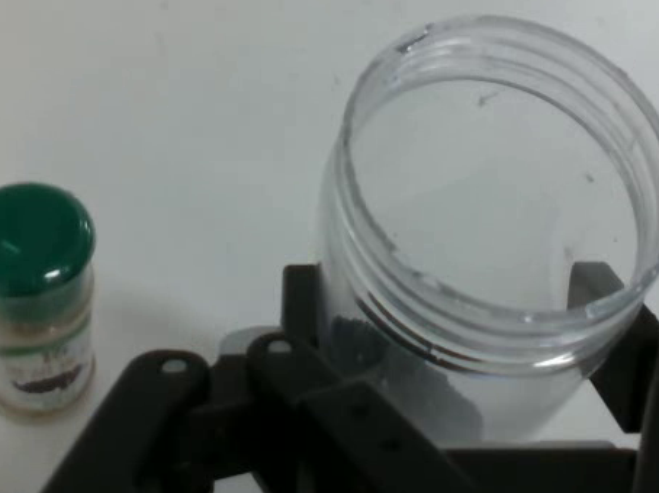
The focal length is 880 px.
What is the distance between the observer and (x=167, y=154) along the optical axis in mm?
392

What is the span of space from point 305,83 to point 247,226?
90 mm

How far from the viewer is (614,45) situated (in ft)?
1.581

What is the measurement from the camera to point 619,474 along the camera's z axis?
4.56 inches

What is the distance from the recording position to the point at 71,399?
0.318 m

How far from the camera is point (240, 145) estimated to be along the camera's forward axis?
402 mm

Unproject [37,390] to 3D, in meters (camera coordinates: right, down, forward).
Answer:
(-0.098, 0.049, 0.298)

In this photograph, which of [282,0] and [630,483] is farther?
[282,0]

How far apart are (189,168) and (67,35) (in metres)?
0.095

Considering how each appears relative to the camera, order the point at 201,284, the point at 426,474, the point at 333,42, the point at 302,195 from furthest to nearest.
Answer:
the point at 333,42, the point at 302,195, the point at 201,284, the point at 426,474

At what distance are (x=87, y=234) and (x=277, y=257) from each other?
13.3 cm

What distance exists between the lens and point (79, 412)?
12.85 inches

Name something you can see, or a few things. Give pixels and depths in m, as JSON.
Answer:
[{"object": "green-capped spice bottle", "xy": [28, 300], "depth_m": 0.243}]

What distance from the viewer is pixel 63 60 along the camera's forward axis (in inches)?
16.06

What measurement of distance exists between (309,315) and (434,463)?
0.212ft

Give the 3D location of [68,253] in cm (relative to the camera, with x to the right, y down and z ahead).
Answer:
(-7.3, 0.2, 24.6)

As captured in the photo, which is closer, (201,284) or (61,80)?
(201,284)

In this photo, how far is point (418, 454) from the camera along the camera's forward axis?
10.6 cm
